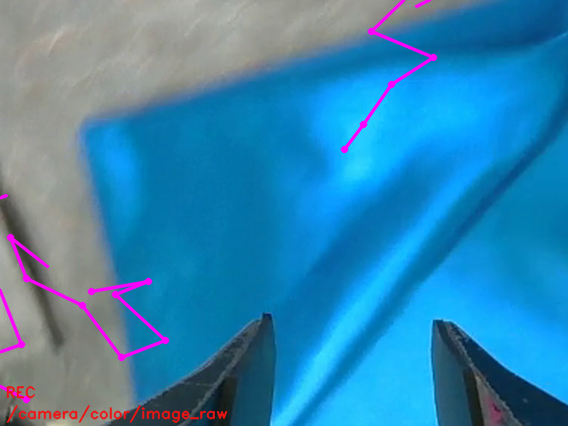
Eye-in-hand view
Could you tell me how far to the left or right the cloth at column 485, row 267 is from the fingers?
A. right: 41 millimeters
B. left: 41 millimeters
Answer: A
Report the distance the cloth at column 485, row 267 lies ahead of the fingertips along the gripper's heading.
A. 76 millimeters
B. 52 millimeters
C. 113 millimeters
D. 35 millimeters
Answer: D
